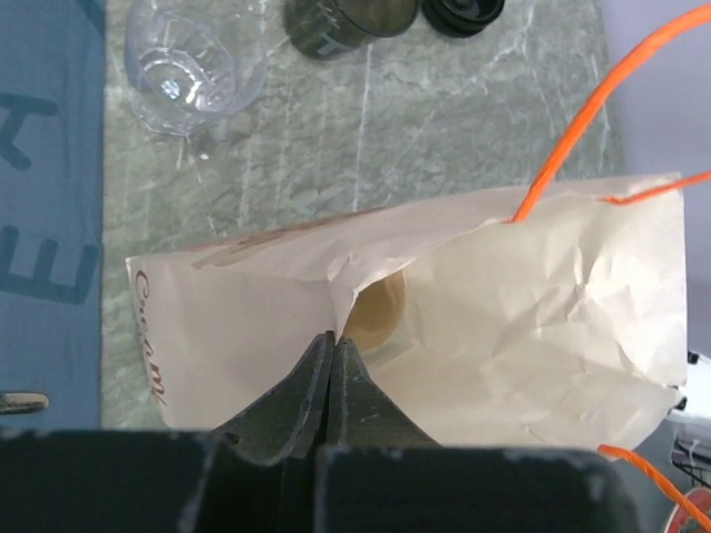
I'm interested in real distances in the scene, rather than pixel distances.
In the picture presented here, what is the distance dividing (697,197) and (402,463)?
2.708 ft

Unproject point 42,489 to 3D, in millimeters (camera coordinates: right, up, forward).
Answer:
(-20, -14, 31)

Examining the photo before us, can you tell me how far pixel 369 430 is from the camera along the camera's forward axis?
79 millimetres

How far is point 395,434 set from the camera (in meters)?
0.08

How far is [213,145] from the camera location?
400 millimetres

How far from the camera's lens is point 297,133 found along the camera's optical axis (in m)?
0.44

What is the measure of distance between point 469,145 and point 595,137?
0.24 metres

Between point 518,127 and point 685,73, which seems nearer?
point 518,127

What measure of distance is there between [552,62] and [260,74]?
15.58 inches

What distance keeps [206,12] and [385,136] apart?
186mm

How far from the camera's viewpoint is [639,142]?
74.3cm

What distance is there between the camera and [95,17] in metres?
0.35

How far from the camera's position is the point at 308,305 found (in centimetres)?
15.3

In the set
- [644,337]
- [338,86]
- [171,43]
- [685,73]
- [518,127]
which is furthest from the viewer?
[685,73]

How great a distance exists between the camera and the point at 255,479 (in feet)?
0.14

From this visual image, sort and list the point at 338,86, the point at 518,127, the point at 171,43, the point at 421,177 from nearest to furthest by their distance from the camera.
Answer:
the point at 171,43 → the point at 338,86 → the point at 421,177 → the point at 518,127

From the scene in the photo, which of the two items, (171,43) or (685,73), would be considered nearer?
(171,43)

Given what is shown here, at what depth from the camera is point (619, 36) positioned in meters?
0.72

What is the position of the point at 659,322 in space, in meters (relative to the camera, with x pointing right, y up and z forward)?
(0.161, -0.030, 0.265)

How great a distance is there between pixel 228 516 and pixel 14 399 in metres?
0.35

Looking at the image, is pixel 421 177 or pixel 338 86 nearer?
pixel 338 86

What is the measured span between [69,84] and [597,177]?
0.62 metres

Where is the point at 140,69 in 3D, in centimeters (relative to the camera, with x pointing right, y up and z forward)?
(-15.6, 14.3, 37.0)
